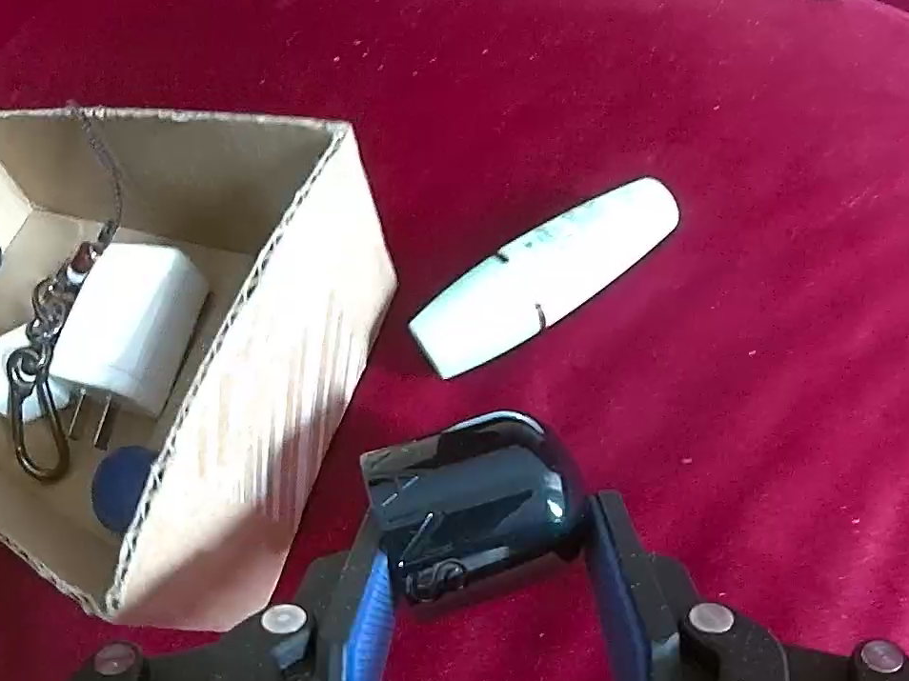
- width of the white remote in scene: 3 centimeters
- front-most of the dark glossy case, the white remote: the dark glossy case
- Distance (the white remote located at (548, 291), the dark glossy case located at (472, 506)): 8 centimeters
